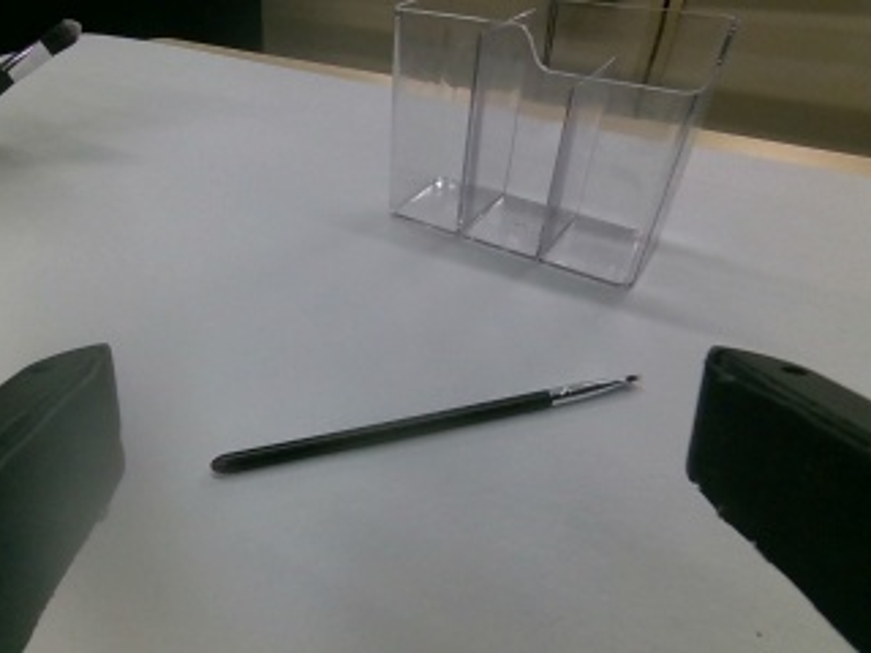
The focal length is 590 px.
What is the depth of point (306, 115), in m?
0.435
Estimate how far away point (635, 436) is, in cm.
19.5
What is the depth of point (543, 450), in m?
0.192
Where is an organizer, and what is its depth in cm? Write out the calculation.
Location: (548, 102)
Edge pixels: (395, 65), (684, 154)
Apparent size = sqrt((684 - 395)^2 + (154 - 65)^2) = 302 px
True size ≈ 12.5 cm
Distance = focal length * true size / apparent size = 590 * 12.5 / 302 = 24.4 cm
